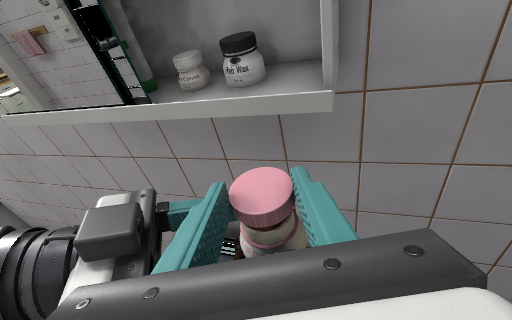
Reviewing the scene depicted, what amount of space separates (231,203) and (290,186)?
0.05 meters

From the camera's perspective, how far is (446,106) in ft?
1.24

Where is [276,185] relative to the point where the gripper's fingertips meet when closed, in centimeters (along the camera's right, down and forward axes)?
(1.2, -0.3, -0.1)

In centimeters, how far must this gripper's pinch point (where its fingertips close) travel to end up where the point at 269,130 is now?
33.3

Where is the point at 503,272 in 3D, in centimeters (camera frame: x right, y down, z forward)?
(59.1, 26.9, 57.7)

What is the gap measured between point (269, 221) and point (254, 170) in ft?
0.16

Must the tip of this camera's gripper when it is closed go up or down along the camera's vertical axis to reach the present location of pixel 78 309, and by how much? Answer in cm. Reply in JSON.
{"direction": "down", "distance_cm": 2.0}

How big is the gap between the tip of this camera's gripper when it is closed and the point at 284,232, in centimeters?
4.0

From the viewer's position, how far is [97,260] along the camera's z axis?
0.528 ft

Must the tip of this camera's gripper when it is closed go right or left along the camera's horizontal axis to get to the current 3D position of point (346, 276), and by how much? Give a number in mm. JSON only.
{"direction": "right", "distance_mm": 19}

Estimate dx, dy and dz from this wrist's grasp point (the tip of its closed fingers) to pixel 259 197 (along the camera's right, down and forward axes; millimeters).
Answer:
(-1, 6, -7)

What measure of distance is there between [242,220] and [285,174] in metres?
0.05

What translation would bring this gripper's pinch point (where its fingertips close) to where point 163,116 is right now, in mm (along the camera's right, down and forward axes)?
(-136, -85, 162)

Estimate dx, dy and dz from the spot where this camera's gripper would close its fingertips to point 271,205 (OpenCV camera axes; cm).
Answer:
(0.8, 1.0, -1.5)

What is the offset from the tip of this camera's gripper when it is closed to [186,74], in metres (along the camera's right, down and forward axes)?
(-0.110, -0.153, 0.187)

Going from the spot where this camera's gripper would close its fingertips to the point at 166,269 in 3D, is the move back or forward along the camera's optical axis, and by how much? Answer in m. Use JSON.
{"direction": "back", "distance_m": 0.091}

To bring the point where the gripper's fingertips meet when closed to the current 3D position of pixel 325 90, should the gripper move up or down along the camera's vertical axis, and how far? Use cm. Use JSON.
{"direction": "up", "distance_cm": 9.6}

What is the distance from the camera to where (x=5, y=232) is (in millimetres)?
173

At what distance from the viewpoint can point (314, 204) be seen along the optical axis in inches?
4.59

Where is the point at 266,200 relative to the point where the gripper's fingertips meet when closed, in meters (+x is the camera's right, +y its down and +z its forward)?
(0.004, 0.007, -0.010)
